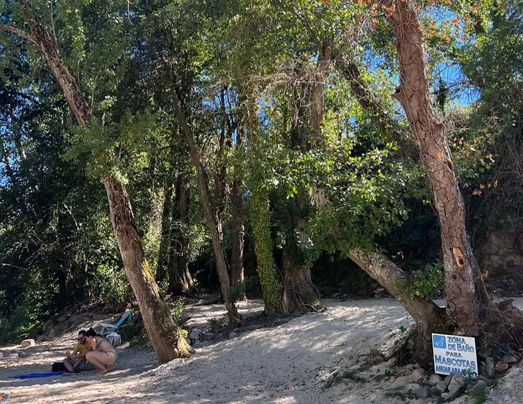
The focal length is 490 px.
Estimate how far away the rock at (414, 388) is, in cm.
572.7
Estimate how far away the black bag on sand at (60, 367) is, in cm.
1020.3
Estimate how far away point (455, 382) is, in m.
5.449
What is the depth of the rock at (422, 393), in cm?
550.8
